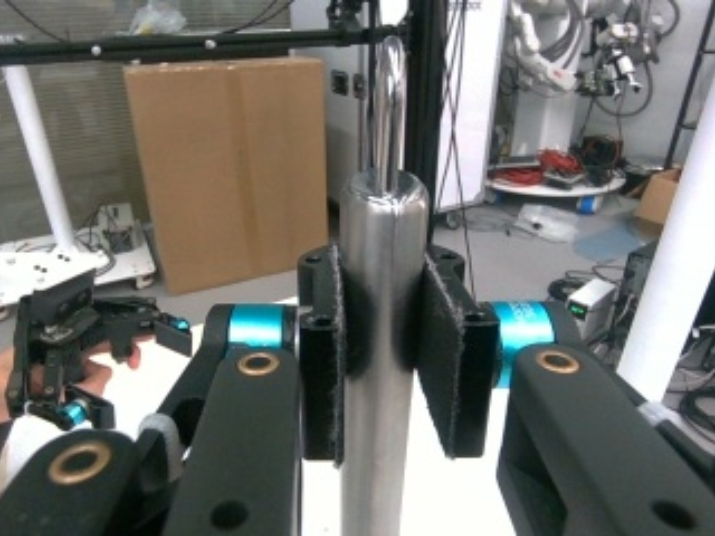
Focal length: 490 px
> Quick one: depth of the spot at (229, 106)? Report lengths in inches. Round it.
Around 72 inches
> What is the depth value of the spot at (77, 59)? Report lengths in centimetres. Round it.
Around 99 centimetres
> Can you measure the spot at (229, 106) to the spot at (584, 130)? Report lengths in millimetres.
Around 2492 millimetres
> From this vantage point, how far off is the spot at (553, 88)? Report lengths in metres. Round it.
Around 2.68 metres
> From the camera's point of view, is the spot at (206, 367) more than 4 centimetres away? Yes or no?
Yes
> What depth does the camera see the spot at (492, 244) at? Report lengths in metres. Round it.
Around 2.49 metres
